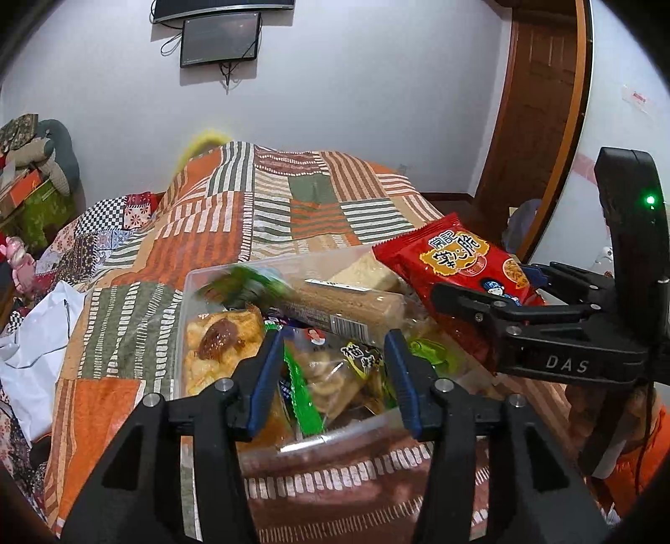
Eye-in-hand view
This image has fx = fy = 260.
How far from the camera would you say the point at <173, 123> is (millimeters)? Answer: 1004
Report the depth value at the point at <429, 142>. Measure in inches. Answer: 64.9
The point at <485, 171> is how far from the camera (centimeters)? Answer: 185.7
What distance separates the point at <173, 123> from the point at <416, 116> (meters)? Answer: 1.521
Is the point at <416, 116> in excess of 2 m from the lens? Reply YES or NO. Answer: NO.
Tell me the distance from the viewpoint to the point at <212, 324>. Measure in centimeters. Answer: 12.8
